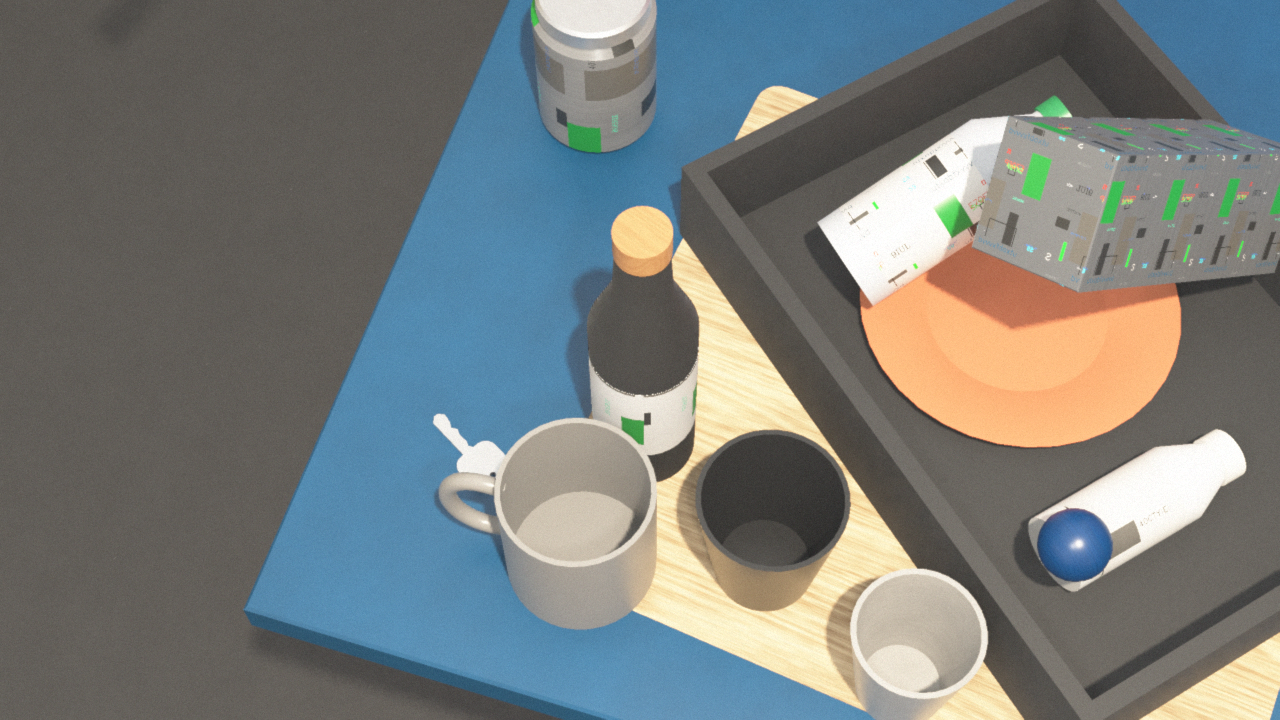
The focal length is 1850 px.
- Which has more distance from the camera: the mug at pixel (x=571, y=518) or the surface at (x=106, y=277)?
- the surface at (x=106, y=277)
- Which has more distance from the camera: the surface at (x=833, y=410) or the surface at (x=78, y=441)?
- the surface at (x=78, y=441)
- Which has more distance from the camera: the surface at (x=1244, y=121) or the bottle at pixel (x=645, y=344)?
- the surface at (x=1244, y=121)
